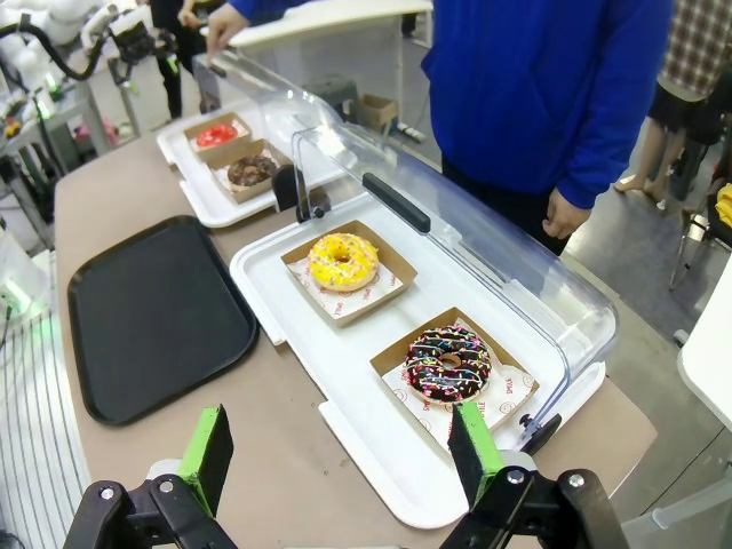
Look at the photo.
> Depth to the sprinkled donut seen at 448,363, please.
43.1 centimeters
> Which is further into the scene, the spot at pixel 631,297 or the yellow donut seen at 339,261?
the spot at pixel 631,297
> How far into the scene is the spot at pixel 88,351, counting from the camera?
50.6 centimeters
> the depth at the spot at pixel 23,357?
64.4 centimeters
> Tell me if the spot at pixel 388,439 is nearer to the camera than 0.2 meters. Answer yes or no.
no
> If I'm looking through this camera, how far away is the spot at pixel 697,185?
203.2 centimeters
